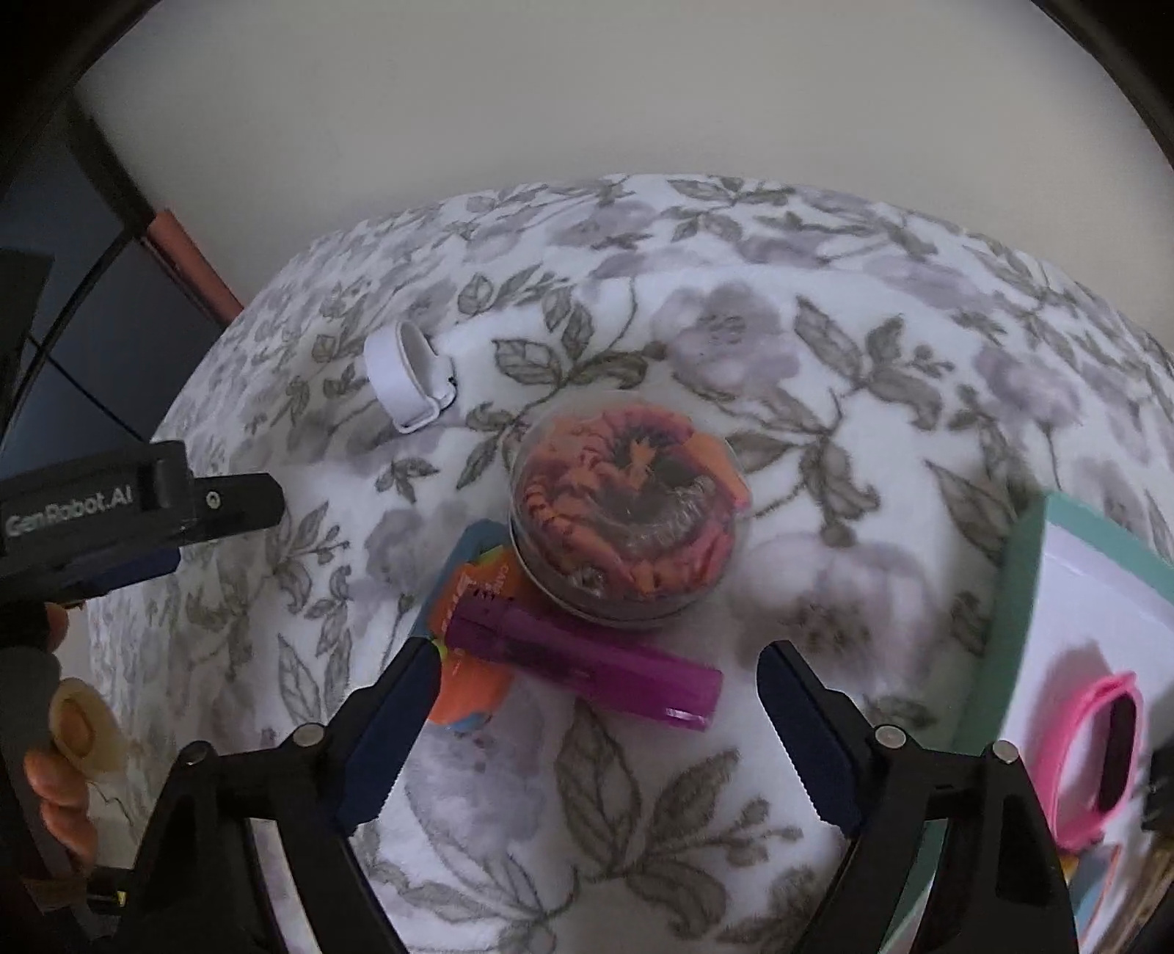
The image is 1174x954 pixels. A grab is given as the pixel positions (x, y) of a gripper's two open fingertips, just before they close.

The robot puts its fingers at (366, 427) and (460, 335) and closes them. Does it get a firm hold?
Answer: Yes

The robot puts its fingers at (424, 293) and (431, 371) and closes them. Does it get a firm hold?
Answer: No

